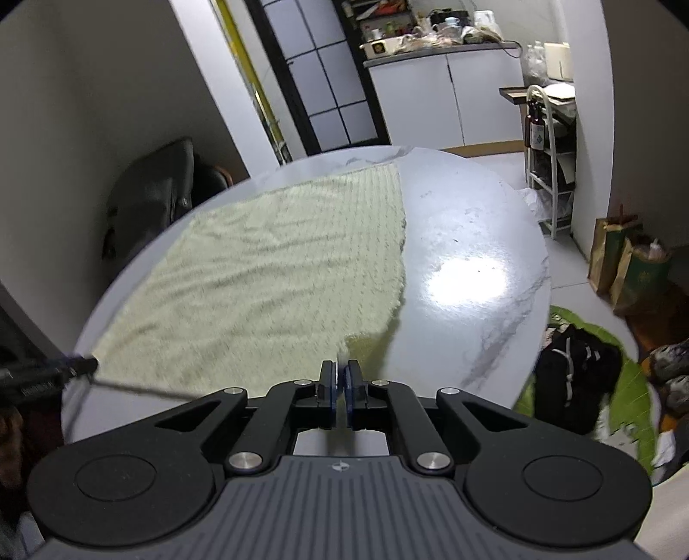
| the point at (433, 546) camera range | 0.034 meters |
| the point at (167, 175) camera distance | 0.880 meters |
| the point at (464, 97) or the point at (310, 422) nearer camera | the point at (310, 422) |
| the point at (409, 56) depth | 1.599 meters |
| closer: the point at (339, 492) or the point at (69, 237) | the point at (339, 492) |
